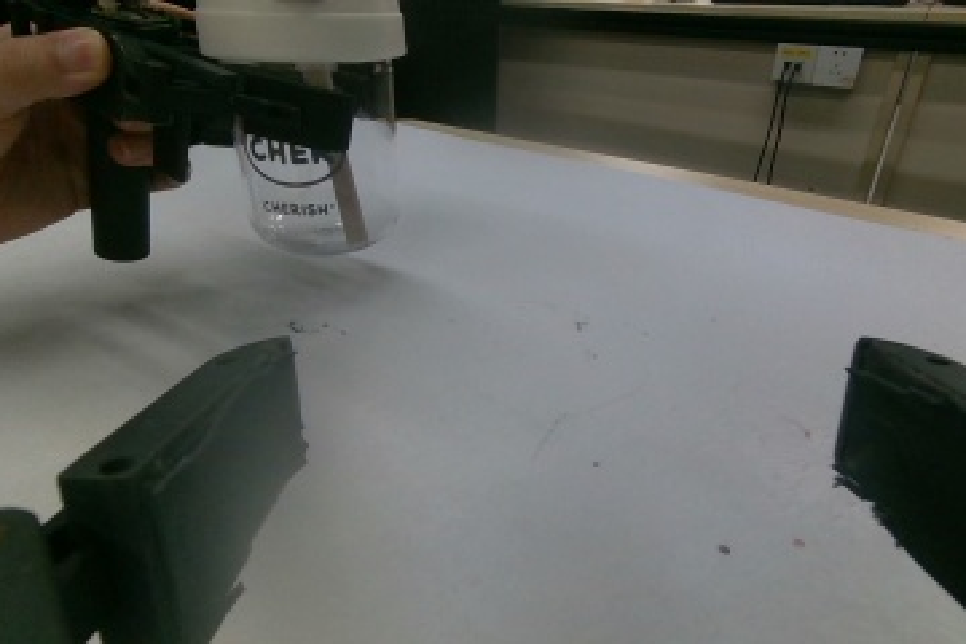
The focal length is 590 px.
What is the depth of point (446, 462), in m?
0.195
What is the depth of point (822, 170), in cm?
136.8
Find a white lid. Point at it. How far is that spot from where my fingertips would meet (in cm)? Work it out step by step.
Where the fingertips would meet: pixel (560, 355), depth ≈ 11.2 cm
White lid: pixel (253, 30), depth ≈ 21.3 cm
Forward = object depth - fingertip depth = 21.3 - 11.2 = 10.1 cm
Right of the fingertips ≈ -10.5 cm
Down from the fingertips ≈ -11.3 cm
Straight-line distance = √(forward² + right² + down²) = √(10.1² + (-10.5)² + (-11.3)²) = 18.4 cm
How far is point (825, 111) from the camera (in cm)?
130.5
